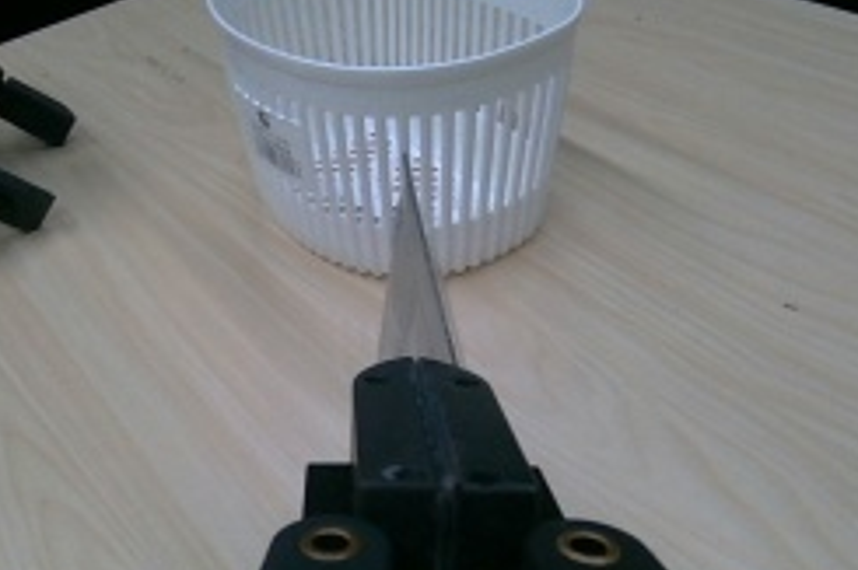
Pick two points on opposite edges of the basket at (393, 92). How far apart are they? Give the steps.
Physical span: about 12.9 cm
Edges: (239, 110), (565, 110)
Span in pixels = 565 - 239 = 326 px
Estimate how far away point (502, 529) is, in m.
0.08
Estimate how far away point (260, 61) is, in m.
0.28
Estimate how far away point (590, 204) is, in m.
0.36
